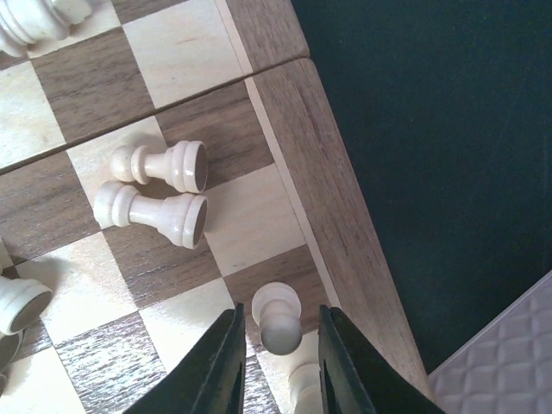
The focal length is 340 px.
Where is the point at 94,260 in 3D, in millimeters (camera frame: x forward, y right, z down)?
(111, -59, 17)

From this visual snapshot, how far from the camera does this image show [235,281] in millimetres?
114

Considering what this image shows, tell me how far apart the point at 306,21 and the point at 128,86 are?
7.4cm

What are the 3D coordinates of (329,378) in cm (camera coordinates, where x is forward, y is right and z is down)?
(8.1, 1.4, 4.1)

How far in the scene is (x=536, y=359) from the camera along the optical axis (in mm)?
120

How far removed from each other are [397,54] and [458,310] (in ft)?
0.367

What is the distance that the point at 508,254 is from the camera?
146 millimetres

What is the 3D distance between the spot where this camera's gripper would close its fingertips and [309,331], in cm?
2.6

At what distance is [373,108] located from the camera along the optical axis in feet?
0.452

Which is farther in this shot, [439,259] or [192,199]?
[439,259]

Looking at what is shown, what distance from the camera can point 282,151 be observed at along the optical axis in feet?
0.368

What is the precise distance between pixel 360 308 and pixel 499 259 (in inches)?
2.97

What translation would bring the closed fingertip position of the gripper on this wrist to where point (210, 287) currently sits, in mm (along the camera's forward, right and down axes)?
(18, -24, -6)

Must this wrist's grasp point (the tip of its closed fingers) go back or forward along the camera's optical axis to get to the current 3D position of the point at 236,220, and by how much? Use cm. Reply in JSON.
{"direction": "forward", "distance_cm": 1.7}

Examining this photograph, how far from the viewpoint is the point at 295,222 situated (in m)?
0.114

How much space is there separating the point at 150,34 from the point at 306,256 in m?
0.088

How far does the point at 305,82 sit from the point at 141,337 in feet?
0.334

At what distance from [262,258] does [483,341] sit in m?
0.105

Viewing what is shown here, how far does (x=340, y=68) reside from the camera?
0.446 ft

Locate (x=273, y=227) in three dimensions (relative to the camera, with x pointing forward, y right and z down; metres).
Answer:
(0.114, 0.000, 0.006)

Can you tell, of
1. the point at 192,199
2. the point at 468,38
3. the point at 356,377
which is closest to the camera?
the point at 356,377

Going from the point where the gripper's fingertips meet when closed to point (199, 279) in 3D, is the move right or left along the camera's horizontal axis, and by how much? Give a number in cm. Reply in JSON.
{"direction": "left", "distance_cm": 2.7}

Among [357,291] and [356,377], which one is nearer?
[356,377]

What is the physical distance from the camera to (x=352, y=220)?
0.378 ft

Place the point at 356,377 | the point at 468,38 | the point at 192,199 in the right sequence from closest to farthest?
1. the point at 356,377
2. the point at 192,199
3. the point at 468,38

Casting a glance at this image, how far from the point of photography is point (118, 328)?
0.113m

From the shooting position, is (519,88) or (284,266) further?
(519,88)
